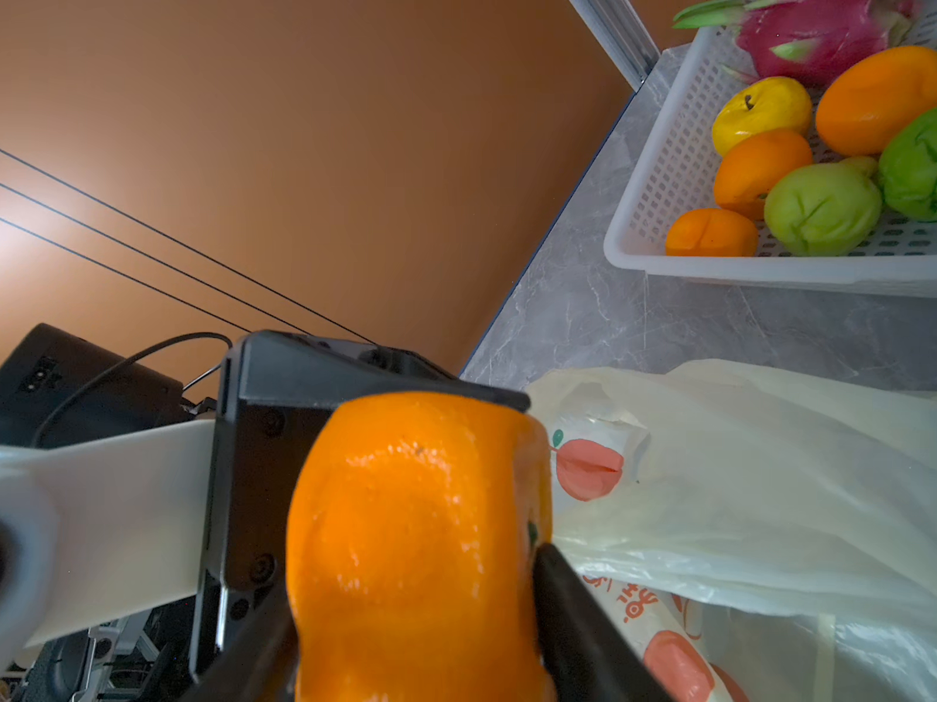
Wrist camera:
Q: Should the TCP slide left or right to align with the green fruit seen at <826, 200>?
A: Right, no doubt.
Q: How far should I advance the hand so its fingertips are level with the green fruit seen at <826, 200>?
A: Around 26.2 cm to go.
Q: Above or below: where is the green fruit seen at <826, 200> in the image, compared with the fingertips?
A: The green fruit seen at <826, 200> appears above the fingertips in the image.
